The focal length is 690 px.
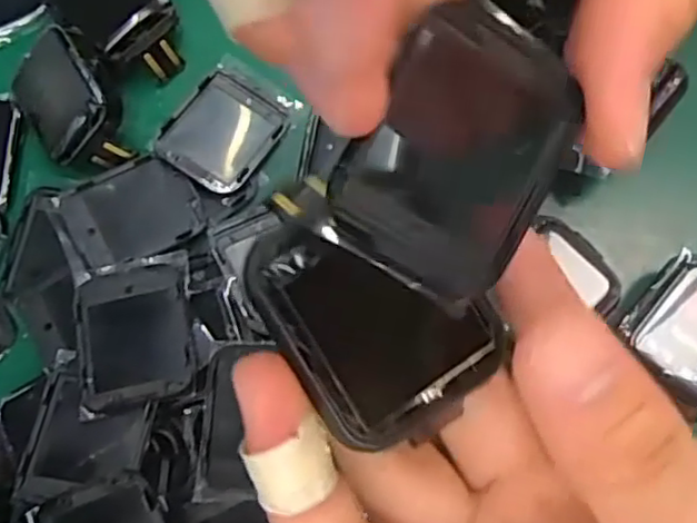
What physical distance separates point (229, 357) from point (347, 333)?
86mm

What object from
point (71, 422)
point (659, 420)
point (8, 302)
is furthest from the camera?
point (8, 302)

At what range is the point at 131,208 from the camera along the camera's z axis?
0.223 m

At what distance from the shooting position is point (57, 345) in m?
0.207

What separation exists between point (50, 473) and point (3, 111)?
121 millimetres

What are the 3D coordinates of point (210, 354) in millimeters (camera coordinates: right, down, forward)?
(-41, 27, 204)

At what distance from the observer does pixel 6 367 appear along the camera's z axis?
21.3 centimetres

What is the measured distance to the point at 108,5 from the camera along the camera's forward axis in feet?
0.753

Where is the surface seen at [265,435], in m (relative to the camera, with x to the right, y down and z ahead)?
(-0.014, 0.028, 0.112)

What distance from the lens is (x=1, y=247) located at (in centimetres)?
22.5

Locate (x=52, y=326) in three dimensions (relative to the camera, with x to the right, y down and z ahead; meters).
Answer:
(-0.090, 0.020, 0.211)

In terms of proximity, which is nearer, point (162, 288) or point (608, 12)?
point (608, 12)

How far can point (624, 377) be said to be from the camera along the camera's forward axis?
0.335 ft

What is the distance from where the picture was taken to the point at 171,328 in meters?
0.203

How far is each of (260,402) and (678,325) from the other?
147mm

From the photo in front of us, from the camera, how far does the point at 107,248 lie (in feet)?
0.708

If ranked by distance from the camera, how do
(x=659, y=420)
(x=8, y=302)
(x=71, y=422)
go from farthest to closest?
1. (x=8, y=302)
2. (x=71, y=422)
3. (x=659, y=420)

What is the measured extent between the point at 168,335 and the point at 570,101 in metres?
0.135

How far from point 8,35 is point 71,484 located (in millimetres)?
154

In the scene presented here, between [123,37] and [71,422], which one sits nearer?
[71,422]

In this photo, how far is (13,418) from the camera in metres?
0.204

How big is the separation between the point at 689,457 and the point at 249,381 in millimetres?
68
